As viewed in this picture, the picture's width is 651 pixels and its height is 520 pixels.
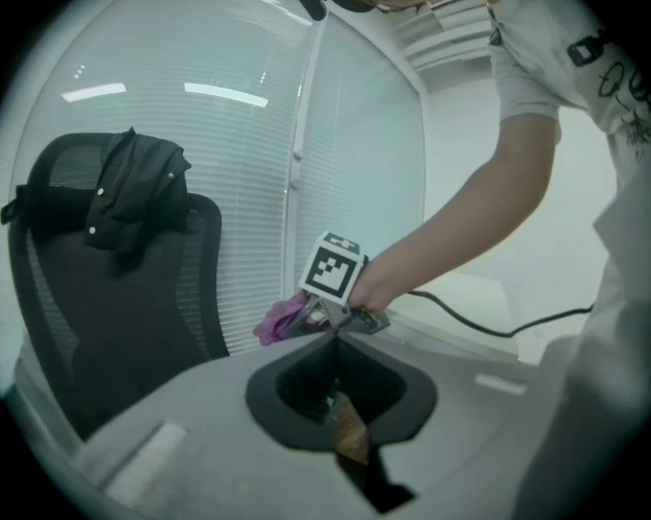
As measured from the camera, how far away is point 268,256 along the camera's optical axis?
50.4 centimetres

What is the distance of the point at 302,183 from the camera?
52.2 cm

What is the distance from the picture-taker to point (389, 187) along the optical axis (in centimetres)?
81.5

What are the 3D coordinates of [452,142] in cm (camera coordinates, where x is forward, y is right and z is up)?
(95.0, 111.7, 102.3)

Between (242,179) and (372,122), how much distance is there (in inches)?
29.34

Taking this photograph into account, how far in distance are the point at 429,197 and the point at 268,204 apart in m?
1.27

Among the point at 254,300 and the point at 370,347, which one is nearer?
the point at 370,347

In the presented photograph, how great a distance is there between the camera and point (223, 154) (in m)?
0.36

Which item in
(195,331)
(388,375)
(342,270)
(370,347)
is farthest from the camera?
(195,331)

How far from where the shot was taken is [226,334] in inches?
17.46

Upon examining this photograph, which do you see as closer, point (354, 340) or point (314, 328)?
point (354, 340)

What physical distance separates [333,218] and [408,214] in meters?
0.65

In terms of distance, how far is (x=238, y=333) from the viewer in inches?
18.52

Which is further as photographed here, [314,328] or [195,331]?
[195,331]

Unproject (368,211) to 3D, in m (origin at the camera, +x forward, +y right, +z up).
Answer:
(0.740, 0.211, 0.239)

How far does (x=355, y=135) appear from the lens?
61.6 cm

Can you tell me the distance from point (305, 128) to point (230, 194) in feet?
1.21

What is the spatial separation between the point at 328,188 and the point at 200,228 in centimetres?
46.4

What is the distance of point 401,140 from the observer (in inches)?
32.80

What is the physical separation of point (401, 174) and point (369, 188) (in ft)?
1.20

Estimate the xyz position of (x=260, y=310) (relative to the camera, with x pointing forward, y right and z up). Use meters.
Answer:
(0.514, -0.225, -0.178)

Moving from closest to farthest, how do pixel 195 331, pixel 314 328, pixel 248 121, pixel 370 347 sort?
1. pixel 370 347
2. pixel 314 328
3. pixel 195 331
4. pixel 248 121

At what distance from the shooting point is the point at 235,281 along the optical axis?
1.491 ft
